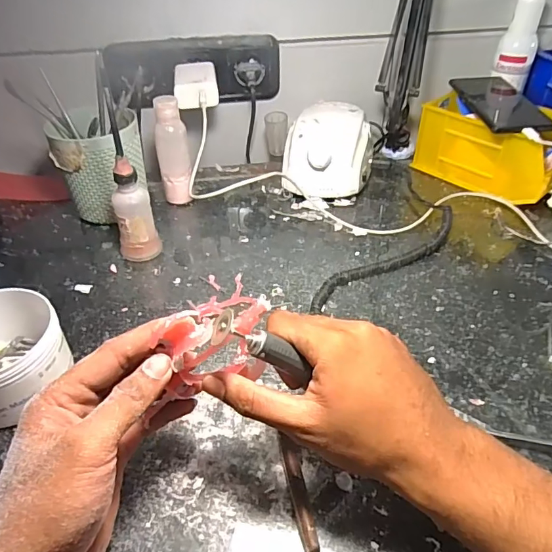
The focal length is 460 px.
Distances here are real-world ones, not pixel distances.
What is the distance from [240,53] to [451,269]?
383 mm

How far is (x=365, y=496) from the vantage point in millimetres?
304

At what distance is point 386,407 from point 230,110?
51.1 cm

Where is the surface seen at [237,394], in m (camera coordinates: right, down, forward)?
(-0.022, 0.067, 0.263)

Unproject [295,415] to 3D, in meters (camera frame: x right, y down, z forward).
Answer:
(0.011, 0.078, 0.259)

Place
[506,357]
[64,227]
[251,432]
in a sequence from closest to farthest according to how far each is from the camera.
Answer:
[251,432]
[506,357]
[64,227]

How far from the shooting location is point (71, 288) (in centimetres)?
46.2

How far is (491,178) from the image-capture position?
574mm

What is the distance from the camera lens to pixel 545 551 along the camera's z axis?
0.218m

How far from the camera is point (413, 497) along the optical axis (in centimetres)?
25.0

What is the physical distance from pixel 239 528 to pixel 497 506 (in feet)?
0.498

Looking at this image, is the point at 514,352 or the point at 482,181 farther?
the point at 482,181

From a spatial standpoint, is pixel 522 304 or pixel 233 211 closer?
pixel 522 304

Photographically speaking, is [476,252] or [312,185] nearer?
[476,252]

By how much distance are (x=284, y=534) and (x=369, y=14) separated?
595mm

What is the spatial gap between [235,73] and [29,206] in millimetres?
316

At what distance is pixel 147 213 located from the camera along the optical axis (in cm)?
47.7

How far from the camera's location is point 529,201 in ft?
1.820

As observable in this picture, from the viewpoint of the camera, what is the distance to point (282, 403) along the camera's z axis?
0.856 feet

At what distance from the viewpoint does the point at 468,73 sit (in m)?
0.662

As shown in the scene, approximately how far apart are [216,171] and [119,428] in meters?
0.477

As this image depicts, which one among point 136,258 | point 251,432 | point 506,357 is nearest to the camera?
point 251,432

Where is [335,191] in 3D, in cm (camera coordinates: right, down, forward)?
(7.3, -10.3, 57.1)
